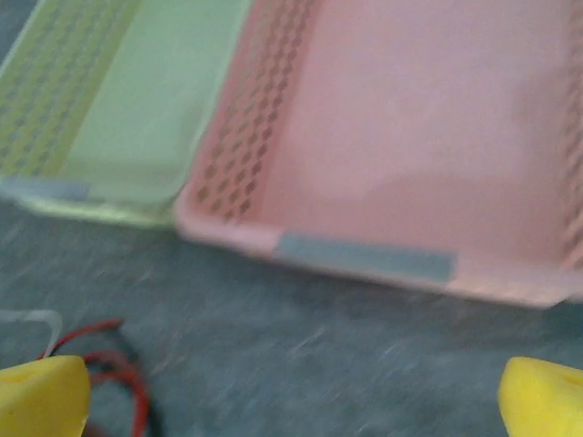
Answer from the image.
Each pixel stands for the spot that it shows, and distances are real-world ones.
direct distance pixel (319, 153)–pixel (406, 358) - 15.4cm
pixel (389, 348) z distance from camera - 24.4cm
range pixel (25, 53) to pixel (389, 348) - 36.7cm
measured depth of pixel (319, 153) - 30.9cm
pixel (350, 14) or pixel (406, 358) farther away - pixel (350, 14)
